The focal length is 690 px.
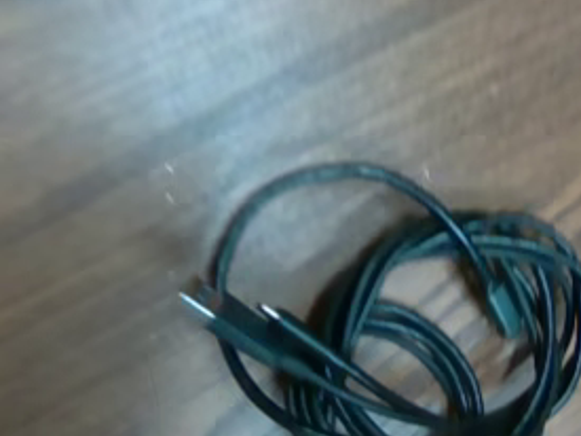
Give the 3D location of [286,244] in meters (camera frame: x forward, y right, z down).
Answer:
(0.260, -0.002, 0.010)

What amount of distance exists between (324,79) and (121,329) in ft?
0.389

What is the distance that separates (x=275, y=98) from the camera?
255 mm

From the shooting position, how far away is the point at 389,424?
0.271 m

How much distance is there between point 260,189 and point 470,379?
110 millimetres

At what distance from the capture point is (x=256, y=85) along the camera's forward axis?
9.99 inches

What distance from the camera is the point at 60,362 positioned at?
246mm

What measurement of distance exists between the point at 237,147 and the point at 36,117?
7.1 cm

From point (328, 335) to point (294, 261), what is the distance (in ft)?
0.106

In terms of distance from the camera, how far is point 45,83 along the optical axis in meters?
0.239

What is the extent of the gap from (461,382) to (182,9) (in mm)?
175

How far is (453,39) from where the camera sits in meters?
0.267

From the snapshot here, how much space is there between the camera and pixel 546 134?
278 mm

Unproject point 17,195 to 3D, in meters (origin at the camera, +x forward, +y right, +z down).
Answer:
(0.240, -0.095, -0.008)

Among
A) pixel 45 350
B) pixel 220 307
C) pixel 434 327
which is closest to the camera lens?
pixel 220 307

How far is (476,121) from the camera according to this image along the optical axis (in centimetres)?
27.1

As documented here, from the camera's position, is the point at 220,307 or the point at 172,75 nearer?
the point at 220,307

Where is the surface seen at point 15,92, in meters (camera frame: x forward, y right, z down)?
(0.238, -0.095, -0.043)

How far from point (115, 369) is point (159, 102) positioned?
0.098 meters

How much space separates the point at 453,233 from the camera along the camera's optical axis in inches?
9.88

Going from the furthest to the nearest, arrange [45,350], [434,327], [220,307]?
[434,327] > [45,350] > [220,307]

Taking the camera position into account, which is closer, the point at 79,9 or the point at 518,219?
the point at 79,9

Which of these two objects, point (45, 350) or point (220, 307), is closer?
point (220, 307)
